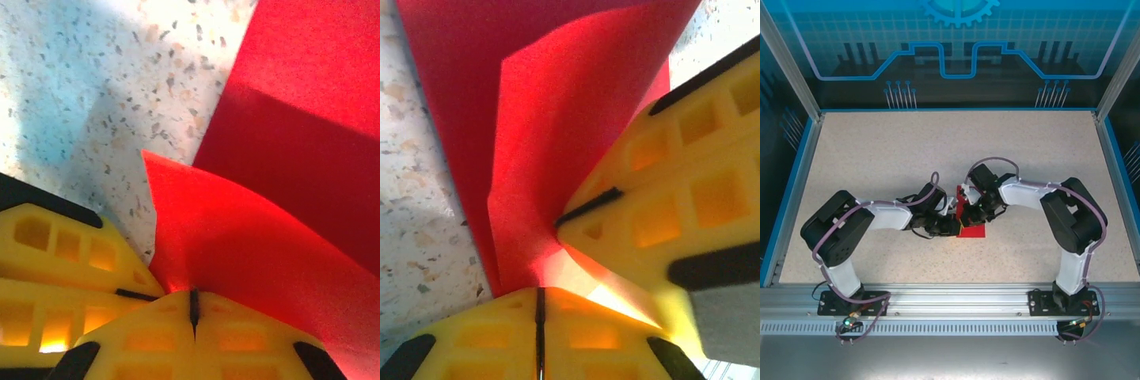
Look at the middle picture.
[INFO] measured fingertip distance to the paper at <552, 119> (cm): 5
